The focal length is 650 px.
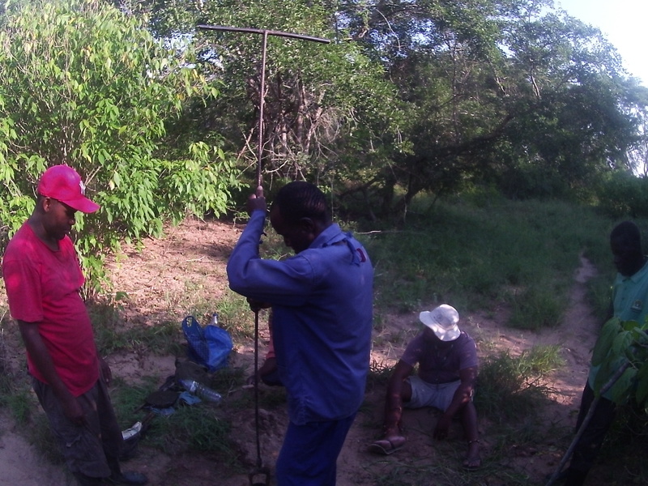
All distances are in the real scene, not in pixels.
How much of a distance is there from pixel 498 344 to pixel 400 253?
7.93 feet

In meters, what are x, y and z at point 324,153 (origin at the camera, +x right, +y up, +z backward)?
(0.01, 1.27, -9.26)

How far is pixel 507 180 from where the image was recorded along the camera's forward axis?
12.1 meters

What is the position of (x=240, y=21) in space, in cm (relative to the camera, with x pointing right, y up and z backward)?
(-100, 268, -792)

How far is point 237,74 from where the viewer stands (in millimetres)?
8195

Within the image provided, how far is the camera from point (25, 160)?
5645mm

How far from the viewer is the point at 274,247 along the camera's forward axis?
8.16m

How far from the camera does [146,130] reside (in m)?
5.81

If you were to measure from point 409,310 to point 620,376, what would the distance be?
4.00 m

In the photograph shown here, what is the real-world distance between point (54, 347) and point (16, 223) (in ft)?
9.33

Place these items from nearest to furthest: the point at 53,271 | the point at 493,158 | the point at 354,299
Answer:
the point at 354,299
the point at 53,271
the point at 493,158

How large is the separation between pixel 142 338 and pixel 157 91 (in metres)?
2.19

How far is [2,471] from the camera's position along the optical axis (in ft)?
12.9

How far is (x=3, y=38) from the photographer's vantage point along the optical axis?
18.3ft

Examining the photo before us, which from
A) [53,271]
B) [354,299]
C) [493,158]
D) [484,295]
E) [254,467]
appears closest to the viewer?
[354,299]

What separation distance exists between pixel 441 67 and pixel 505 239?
11.8 feet

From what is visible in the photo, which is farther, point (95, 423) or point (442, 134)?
point (442, 134)

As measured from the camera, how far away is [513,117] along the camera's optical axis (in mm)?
10008

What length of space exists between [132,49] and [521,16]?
30.0 ft

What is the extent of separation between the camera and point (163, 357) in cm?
539

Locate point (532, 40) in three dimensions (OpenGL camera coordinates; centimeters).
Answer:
(388, 376, -1218)

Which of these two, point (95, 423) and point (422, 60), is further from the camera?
point (422, 60)

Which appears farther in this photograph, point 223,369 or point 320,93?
point 320,93
